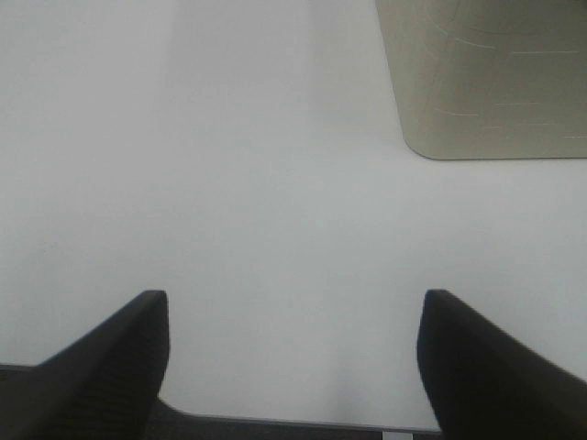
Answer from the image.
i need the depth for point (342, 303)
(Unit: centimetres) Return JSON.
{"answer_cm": 34.2}
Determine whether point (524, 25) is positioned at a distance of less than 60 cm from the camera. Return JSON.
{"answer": true}
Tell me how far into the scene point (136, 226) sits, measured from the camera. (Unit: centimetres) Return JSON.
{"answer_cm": 37.7}
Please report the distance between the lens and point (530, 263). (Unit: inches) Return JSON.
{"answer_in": 14.2}
